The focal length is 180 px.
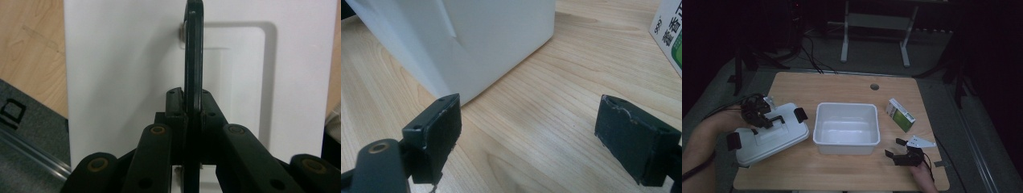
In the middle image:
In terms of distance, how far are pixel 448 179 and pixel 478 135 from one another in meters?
0.038

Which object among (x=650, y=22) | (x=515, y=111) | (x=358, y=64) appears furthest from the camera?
(x=358, y=64)

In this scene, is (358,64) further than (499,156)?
Yes

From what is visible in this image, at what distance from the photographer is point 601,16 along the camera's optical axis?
242 millimetres

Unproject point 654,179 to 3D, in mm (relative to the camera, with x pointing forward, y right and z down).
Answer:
(66, 54, 32)

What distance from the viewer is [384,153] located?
0.186 feet

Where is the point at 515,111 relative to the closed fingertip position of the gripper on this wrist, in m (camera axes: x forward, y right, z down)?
(0.041, -0.005, 0.007)

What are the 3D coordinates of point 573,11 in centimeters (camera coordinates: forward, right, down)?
(26.6, 9.6, -12.9)

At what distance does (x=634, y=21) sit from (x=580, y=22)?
0.211 feet

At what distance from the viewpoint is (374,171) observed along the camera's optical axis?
0.163ft

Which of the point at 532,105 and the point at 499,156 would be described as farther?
the point at 532,105

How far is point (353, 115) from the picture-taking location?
183 millimetres

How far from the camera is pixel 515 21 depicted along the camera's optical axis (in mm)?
157

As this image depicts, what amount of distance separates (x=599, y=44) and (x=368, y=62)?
0.319 metres

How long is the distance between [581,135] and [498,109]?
0.071 meters

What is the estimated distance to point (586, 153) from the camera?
119mm

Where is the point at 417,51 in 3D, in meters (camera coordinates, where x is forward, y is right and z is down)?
(0.112, -0.060, -0.029)

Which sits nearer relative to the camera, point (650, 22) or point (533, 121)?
point (533, 121)

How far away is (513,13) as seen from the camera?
0.150 metres

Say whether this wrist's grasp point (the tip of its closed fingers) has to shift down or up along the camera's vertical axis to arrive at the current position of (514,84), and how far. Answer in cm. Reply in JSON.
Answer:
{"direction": "up", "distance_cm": 1.9}

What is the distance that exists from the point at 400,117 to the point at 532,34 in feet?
0.510

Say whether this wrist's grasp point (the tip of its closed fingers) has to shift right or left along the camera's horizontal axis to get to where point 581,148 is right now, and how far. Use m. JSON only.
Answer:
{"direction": "right", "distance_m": 0.041}

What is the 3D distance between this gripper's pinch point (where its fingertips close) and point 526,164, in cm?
4.2

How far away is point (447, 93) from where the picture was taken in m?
0.143

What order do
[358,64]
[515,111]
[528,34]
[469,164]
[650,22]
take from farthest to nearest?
[358,64]
[650,22]
[528,34]
[515,111]
[469,164]

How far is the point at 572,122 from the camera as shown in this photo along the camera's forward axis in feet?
0.450

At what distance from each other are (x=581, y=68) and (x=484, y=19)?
0.351ft
